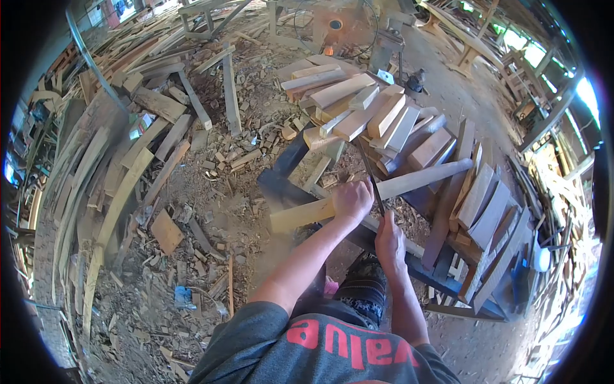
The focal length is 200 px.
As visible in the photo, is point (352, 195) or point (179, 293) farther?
point (179, 293)

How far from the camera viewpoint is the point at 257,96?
1.527 m

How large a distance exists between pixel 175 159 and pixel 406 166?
147.8cm

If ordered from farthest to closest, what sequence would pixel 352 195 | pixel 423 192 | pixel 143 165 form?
1. pixel 143 165
2. pixel 423 192
3. pixel 352 195

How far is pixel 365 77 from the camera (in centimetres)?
58.8

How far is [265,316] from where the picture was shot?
0.721ft

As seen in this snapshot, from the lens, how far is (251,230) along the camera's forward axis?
1123 mm

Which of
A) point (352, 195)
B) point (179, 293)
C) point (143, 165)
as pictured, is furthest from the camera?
point (143, 165)

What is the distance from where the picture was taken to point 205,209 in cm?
116.0

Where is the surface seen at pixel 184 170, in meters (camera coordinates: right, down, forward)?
(-0.901, -0.161, 1.243)

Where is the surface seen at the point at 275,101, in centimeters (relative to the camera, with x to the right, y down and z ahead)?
(-26.5, -76.1, 150.1)

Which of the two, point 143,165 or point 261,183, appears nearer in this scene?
point 261,183

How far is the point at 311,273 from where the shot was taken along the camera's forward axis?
34.0 centimetres

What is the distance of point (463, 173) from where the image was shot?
457mm

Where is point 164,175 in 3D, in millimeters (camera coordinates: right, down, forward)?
(-1069, -131, 1194)

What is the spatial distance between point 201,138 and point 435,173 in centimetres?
151.4

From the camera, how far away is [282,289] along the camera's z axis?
30.3 centimetres

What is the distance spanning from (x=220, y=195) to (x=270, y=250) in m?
0.491

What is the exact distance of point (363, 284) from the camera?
1.852 ft

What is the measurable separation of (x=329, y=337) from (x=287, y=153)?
17.58 inches

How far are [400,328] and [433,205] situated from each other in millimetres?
346

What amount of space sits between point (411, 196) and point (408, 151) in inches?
5.23
